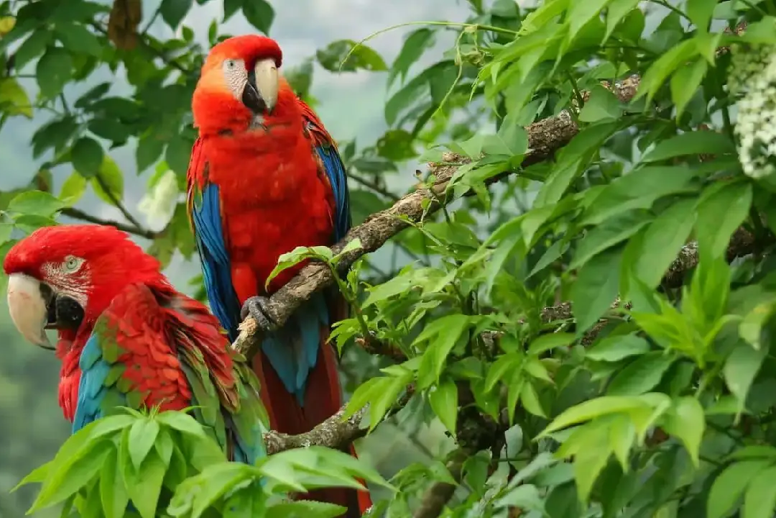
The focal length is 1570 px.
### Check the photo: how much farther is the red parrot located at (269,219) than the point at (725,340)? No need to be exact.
about 0.9 metres

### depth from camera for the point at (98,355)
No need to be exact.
about 1.8 metres

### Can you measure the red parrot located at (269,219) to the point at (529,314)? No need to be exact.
about 0.8 metres

